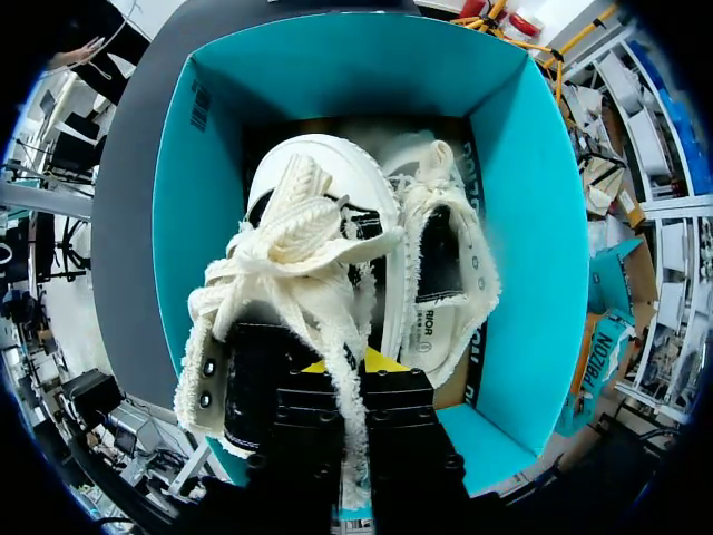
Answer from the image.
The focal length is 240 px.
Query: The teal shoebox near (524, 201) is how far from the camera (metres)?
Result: It's 0.17 m away.
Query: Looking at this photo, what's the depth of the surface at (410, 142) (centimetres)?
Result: Estimated at 19 cm.
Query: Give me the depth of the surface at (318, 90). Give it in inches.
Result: The surface at (318, 90) sits about 7 in away.
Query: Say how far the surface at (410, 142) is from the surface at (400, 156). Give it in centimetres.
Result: Just about 2 cm.
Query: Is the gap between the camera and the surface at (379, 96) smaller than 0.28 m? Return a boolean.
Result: True
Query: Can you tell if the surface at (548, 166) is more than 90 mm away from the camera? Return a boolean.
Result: True
